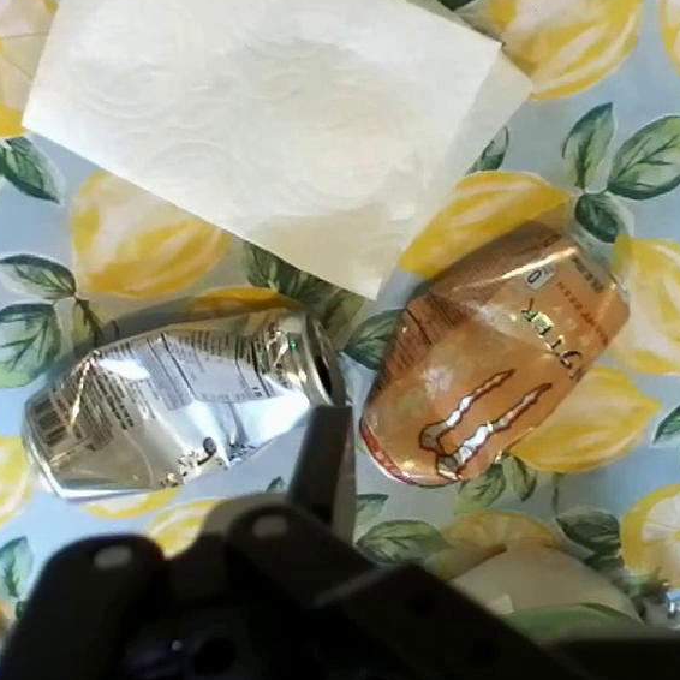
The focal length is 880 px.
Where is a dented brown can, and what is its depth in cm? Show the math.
Pixel: (493, 357)
Endpoints: (372, 455), (588, 257)
Apparent size = sqrt((588 - 372)**2 + (455 - 257)**2) = 293 px
Physical size ~ 14.3 cm
Depth = focal length * physical size / apparent size = 880 * 14.3 / 293 = 42.9 cm
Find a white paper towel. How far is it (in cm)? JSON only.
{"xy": [269, 94], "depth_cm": 40.5}
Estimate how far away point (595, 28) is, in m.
0.41
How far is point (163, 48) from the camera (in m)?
0.39
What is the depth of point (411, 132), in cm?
41.0
